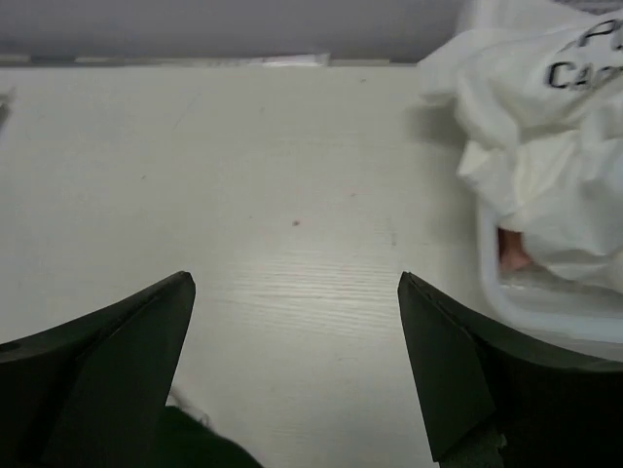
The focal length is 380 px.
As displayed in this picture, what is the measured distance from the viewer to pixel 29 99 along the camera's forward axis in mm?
540

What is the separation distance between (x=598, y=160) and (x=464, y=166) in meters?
0.095

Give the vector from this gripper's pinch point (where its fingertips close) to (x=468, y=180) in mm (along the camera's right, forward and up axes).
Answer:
(134, 160, 65)

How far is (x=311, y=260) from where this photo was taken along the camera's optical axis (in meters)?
0.427

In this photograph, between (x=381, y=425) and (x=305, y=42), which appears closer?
(x=381, y=425)

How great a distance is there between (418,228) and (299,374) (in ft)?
0.665

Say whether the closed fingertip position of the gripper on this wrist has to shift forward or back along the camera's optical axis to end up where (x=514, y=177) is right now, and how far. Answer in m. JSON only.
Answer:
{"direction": "forward", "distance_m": 0.165}

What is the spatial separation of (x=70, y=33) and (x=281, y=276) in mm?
447

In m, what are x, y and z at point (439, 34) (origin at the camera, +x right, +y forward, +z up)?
(0.158, 0.466, 0.253)

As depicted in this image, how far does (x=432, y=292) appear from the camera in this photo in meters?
0.120

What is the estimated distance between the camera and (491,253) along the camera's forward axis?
30.5 cm

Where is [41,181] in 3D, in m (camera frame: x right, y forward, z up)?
(-0.358, 0.499, 0.077)

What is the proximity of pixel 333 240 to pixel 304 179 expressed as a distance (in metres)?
0.083

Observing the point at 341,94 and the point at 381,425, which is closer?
the point at 381,425

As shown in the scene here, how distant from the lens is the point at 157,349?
115 mm

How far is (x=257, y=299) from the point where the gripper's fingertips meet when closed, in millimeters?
281

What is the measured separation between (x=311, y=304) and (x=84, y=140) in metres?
0.379

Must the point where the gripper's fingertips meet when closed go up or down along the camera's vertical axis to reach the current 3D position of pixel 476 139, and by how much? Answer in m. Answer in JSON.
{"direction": "up", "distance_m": 0.100}

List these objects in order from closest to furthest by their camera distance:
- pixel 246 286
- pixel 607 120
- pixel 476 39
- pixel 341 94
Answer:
pixel 607 120 → pixel 476 39 → pixel 246 286 → pixel 341 94

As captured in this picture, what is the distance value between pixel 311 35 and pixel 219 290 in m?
0.339

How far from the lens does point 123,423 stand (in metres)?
0.095

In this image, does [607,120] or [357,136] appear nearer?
[607,120]

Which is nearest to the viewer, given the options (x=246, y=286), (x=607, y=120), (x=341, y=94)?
(x=607, y=120)

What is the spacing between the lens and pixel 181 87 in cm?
51.5

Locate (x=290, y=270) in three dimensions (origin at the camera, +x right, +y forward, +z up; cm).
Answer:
(-2.4, 42.6, -3.4)

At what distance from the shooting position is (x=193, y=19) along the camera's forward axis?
1.560 feet

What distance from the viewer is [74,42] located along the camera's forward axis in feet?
1.743
